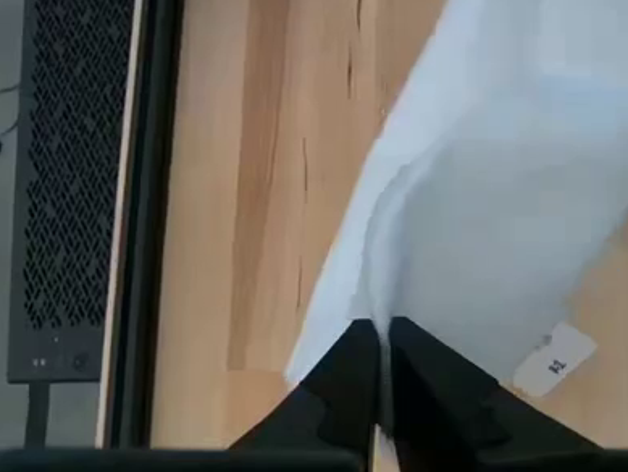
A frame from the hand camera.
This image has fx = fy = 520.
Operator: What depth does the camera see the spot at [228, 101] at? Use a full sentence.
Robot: In camera coordinates, the spot at [228, 101] has a depth of 0.352 m.
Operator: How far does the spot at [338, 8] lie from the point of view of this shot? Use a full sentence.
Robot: In this image, the depth of the spot at [338, 8] is roughly 0.333 m.
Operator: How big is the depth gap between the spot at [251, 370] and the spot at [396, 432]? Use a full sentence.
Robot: Along the optical axis, the spot at [251, 370] is offset behind the spot at [396, 432] by 0.224 m.
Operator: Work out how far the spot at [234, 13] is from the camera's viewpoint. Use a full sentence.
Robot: The range from the camera to the spot at [234, 13] is 0.361 m.
